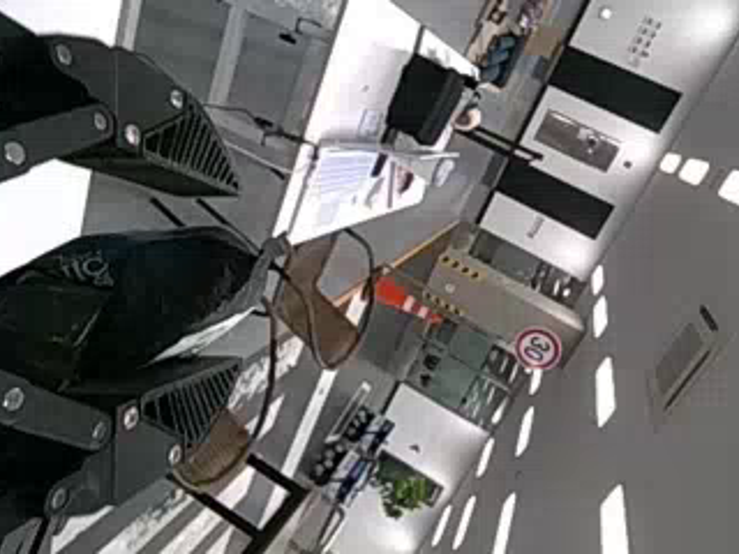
- 3D dist the spot at pixel (587, 478) to the spot at pixel (562, 109) (m): 6.02
- measured depth of the spot at pixel (717, 382) (m): 3.04
- larger camera distance the spot at pixel (553, 135) or the spot at pixel (587, 478): spot at pixel (553, 135)
- the spot at pixel (603, 158) camera depth (m): 7.96
- the spot at pixel (377, 502) camera depth (m): 9.31
- deeper object, the spot at pixel (638, 305) vs the spot at pixel (562, 109): spot at pixel (562, 109)
- range the spot at pixel (638, 305) to the spot at pixel (717, 382) (m): 2.48
